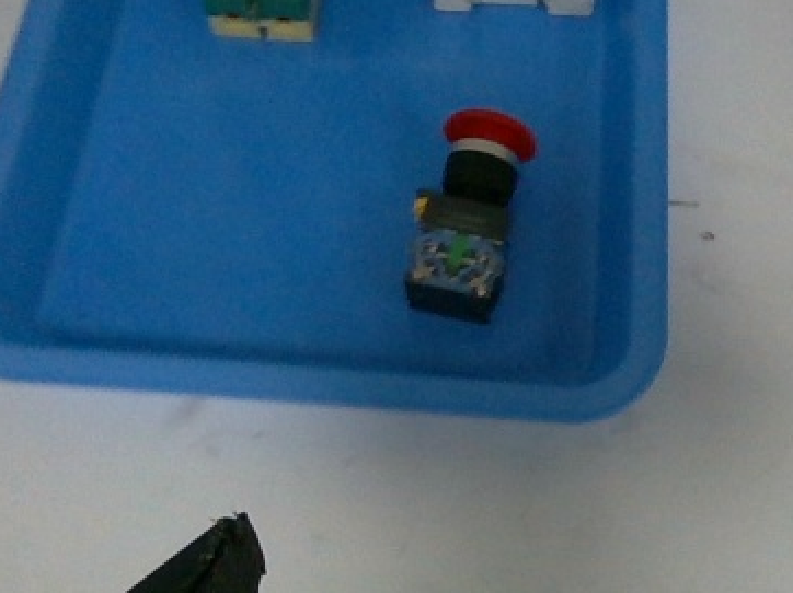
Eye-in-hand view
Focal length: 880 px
tool tip to the blue tray at pixel (x=108, y=243), distance please
[centimetres] Number only.

31.2

What is the remaining forward travel for the fingers to reach the button at pixel (x=467, y=219)? [centimetres] Number only.

23.0

How far left/right must the TCP travel to sit in line with the button at pixel (x=467, y=219)? [centimetres] Number only. Positive means right.

-2.8

